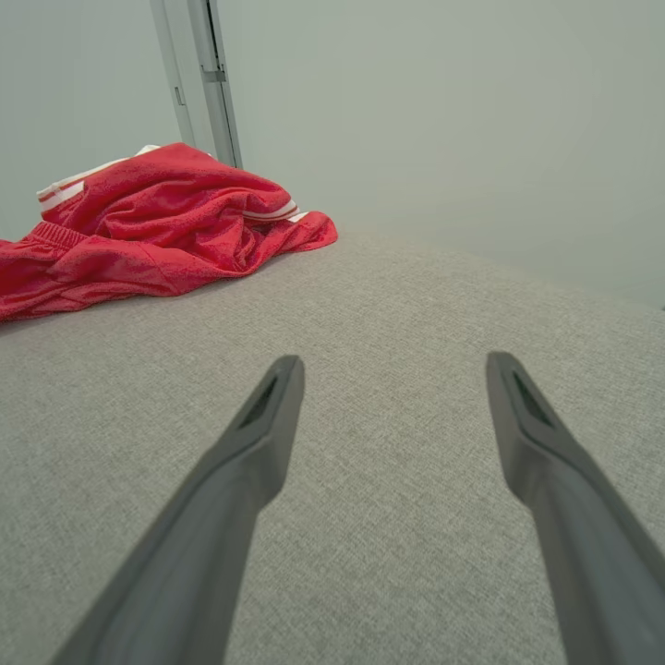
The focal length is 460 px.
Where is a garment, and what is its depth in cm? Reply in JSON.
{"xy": [165, 223], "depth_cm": 37.1}
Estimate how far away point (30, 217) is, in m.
0.839
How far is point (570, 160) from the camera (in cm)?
63.5
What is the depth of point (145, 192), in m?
0.367
